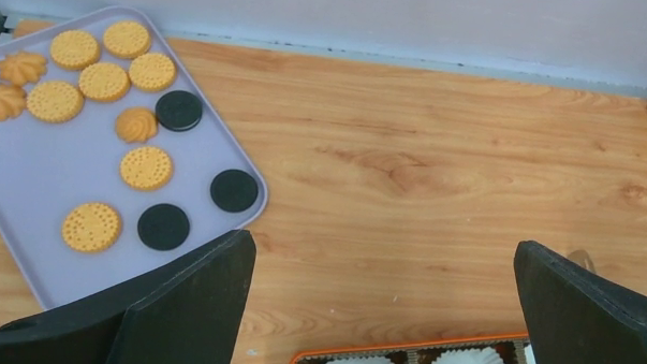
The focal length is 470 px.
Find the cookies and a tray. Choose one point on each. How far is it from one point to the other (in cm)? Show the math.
Cookies: pixel (105, 81), depth ≈ 48.5 cm
Tray: pixel (38, 237), depth ≈ 42.1 cm
Gap in the image plane ≈ 16.1 cm
Depth gap = 48.5 − 42.1 = 6.4 cm
Distance = √(gap in the image plane² + depth gap²) = √(16.1² + 6.4²) = 17.3 cm
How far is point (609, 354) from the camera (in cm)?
8.6
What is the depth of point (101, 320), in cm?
7.6
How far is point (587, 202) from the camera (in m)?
0.57
